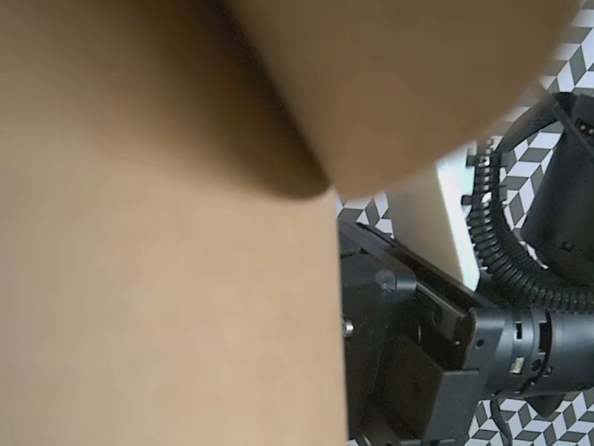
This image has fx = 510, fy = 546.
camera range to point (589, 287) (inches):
8.1
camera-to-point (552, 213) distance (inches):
8.3
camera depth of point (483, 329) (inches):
6.4
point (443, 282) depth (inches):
7.1
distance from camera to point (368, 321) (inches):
7.1
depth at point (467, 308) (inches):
6.7
